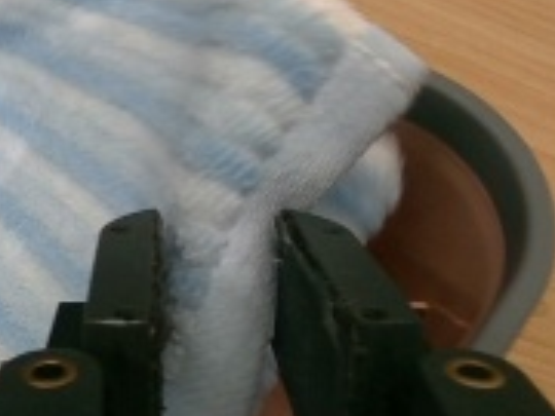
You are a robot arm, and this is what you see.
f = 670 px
I'd like to know which is nearer the camera: pixel (510, 405) or pixel (507, 134). Reply in plain English.
=> Between pixel (510, 405) and pixel (507, 134), the one more in the foreground is pixel (510, 405).
Depth-wise, which is further back, pixel (396, 371) or pixel (464, 57)? Reply in plain English.
=> For pixel (396, 371) versus pixel (464, 57), the deeper object is pixel (464, 57).
Find the distance between pixel (186, 7) and pixel (464, 57). (Unit: centimetres) Reply in plain English.
=> The direct distance between pixel (186, 7) and pixel (464, 57) works out to 16.6 centimeters.
From the camera's point of view, is pixel (211, 171) or pixel (186, 7) farther away? Reply in plain English.
=> Between pixel (186, 7) and pixel (211, 171), the greater distance from the camera belongs to pixel (186, 7).
How far is pixel (467, 285) from where the picture was taken (centimetres)? Reply in plain English.
=> Pixel (467, 285) appears at a camera distance of 13.8 centimeters.
In the actual world, pixel (467, 285) is how far from pixel (510, 405) (centimetres)? Reply in plain English.
=> The direct distance between pixel (467, 285) and pixel (510, 405) works out to 7.4 centimeters.
Find the real distance, not the image one, between pixel (211, 171) and pixel (507, 134). (Unit: centimetres) Reply in plain English.
=> The estimated distance from pixel (507, 134) to pixel (211, 171) is 5.7 centimeters.
